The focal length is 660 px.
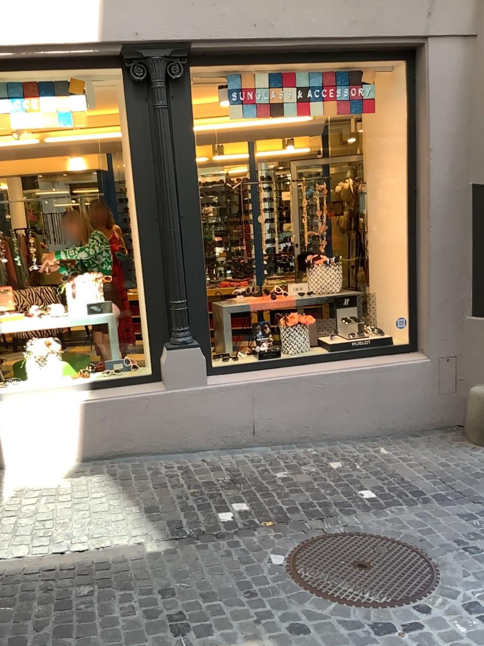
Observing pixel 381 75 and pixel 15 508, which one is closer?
pixel 15 508

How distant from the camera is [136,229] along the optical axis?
462 cm

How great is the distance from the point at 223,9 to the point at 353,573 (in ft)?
11.5

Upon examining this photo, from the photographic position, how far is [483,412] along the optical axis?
4.79 m

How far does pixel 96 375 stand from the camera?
15.8 feet

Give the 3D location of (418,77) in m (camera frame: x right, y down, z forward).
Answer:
(1.26, -1.74, 4.79)

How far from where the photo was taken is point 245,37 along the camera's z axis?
14.4 ft

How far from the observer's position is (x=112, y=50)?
13.9 feet

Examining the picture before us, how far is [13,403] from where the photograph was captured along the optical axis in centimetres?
449

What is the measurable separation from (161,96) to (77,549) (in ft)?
9.55

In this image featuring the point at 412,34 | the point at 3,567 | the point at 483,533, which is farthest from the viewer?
the point at 412,34

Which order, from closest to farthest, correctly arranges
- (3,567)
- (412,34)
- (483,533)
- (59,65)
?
(3,567) < (483,533) < (59,65) < (412,34)

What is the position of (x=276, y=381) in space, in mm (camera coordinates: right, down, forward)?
(252, 432, 4865)

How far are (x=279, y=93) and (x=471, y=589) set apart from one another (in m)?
3.39

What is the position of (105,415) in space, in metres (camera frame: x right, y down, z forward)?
(-0.95, 0.65, 4.62)

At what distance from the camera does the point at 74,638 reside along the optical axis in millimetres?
2621

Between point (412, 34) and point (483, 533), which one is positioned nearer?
point (483, 533)

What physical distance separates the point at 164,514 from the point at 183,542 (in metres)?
0.37

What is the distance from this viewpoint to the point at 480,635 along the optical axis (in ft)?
8.62

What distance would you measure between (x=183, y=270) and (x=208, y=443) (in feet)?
4.21

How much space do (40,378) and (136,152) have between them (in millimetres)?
1704

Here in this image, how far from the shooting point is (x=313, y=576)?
308 cm

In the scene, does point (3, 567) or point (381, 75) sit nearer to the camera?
point (3, 567)
